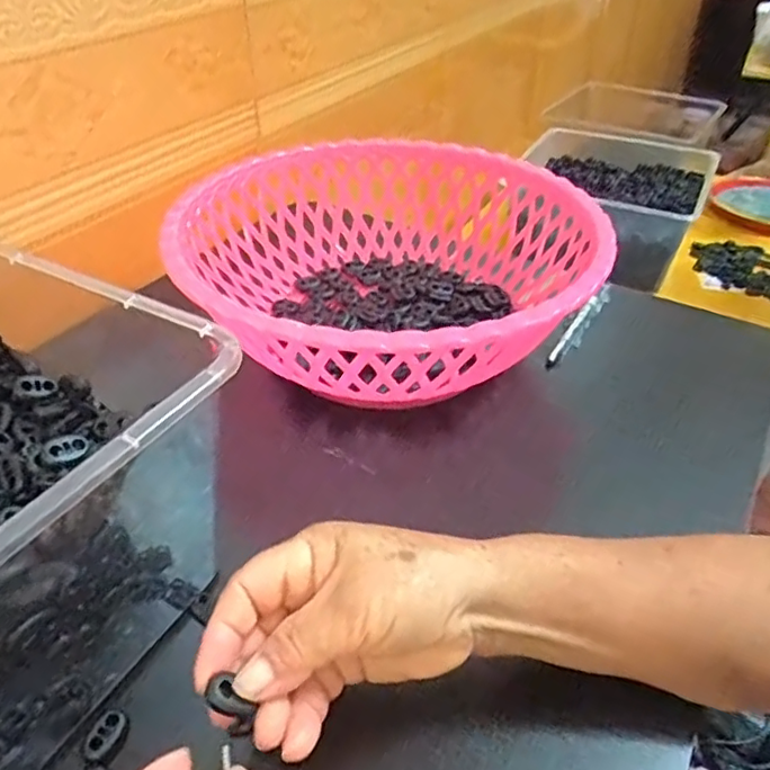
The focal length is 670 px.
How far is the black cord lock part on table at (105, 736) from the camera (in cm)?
29.4
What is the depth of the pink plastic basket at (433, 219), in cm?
49.6
